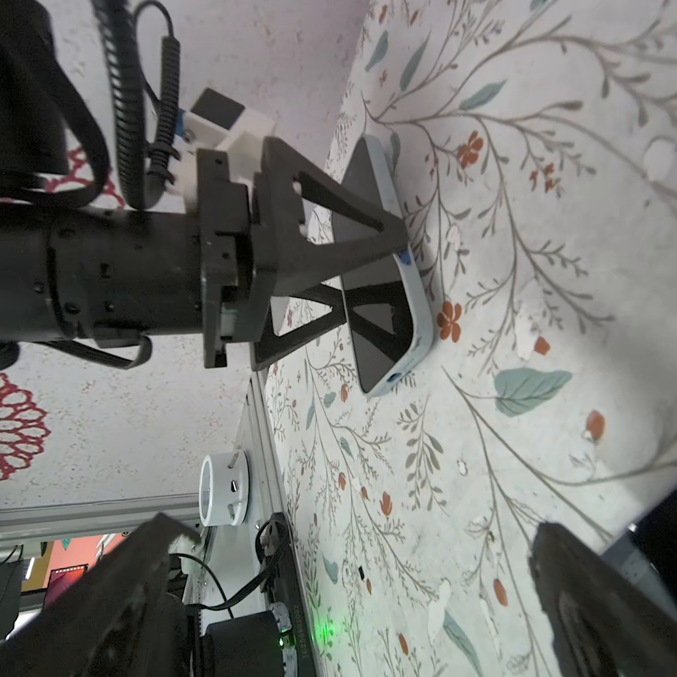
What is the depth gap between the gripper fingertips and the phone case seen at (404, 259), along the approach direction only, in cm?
roughly 13.0 centimetres
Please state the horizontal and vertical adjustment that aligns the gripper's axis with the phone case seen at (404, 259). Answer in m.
right by 0.025 metres / up by 0.031 metres
